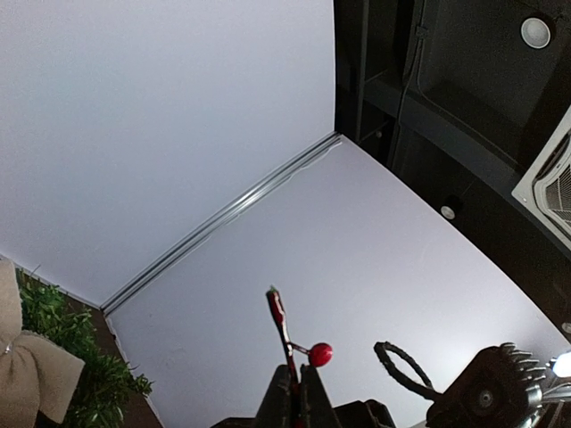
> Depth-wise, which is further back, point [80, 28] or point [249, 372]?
point [249, 372]
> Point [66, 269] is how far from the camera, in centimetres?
58.5 cm
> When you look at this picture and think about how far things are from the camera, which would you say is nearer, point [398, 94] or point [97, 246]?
point [97, 246]
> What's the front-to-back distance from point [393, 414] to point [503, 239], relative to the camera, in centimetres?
170.7 cm
